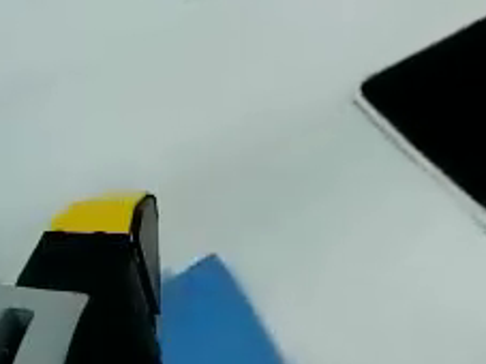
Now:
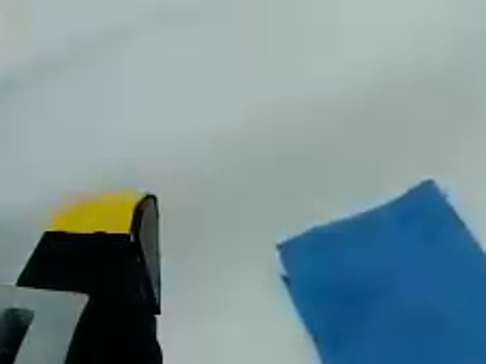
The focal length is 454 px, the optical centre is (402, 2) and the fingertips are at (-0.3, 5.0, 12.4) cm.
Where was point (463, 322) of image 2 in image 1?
out of view
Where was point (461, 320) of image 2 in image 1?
out of view
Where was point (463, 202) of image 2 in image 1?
[246, 277]
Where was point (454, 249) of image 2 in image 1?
[234, 319]
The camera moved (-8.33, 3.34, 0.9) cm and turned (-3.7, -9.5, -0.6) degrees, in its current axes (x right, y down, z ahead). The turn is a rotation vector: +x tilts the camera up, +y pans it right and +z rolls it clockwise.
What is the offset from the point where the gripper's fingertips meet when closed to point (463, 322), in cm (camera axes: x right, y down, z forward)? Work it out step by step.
In image 1: out of view, so can't triangulate
Depth ≈ 16.6 cm
Right of the camera ≈ 2.8 cm
Down from the camera ≈ 14.4 cm
From the fingertips = (right, down, depth) - fingertips = (2.8, 14.4, 16.6) - (-0.3, 5.0, 12.4) = (3.1, 9.4, 4.2) cm
Between the fingers? no
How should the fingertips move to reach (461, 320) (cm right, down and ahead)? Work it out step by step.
In image 1: out of view, so can't triangulate
Depth ≈ 16.7 cm
Right of the camera ≈ 2.7 cm
Down from the camera ≈ 14.3 cm
From the fingertips = (right, down, depth) - fingertips = (2.7, 14.3, 16.7) - (-0.3, 5.0, 12.4) = (3.0, 9.3, 4.3) cm
Between the fingers? no
